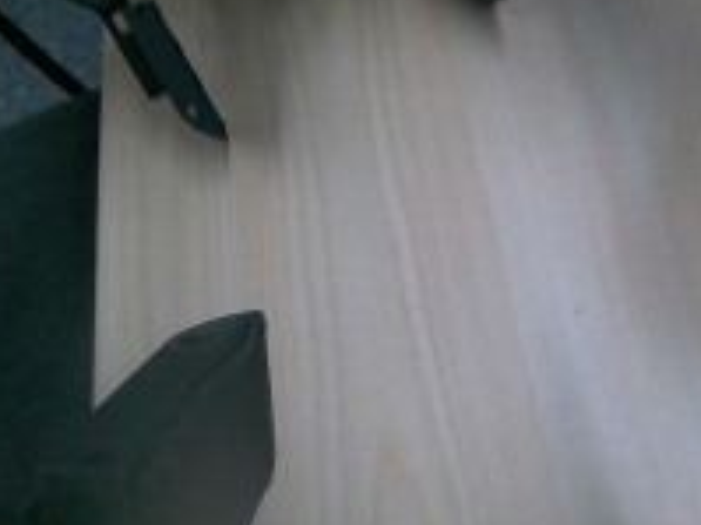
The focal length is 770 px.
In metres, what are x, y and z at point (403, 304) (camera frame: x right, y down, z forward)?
(0.014, 0.011, 0.198)

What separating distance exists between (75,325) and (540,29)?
7.64 inches

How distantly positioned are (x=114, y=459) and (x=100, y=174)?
0.183 m

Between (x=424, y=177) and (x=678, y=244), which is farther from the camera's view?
(x=424, y=177)

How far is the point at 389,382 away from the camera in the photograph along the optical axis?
0.620 feet

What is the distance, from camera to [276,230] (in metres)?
0.217

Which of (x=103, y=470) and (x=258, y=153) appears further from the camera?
(x=258, y=153)

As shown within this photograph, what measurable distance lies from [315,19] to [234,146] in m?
0.052

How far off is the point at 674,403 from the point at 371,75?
0.131m

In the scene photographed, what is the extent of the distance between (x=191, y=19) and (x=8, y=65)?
43.93 inches

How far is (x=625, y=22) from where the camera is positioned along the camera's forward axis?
0.227m

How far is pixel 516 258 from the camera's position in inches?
7.77

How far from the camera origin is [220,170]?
23.1cm

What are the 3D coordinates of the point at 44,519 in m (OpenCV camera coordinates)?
(-0.026, 0.022, 0.069)

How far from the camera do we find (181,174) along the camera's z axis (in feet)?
0.767

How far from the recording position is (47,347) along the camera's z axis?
0.969ft

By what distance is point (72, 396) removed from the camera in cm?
29.1

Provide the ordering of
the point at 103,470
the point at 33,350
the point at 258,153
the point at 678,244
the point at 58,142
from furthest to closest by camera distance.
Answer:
the point at 58,142 > the point at 33,350 > the point at 258,153 > the point at 678,244 > the point at 103,470

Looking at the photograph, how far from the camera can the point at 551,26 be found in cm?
23.2

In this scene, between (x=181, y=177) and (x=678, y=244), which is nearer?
(x=678, y=244)

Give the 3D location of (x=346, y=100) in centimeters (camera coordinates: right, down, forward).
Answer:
(0.0, -4.8, 23.5)

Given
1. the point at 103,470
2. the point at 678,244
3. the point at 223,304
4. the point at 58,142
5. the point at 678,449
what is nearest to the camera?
the point at 103,470
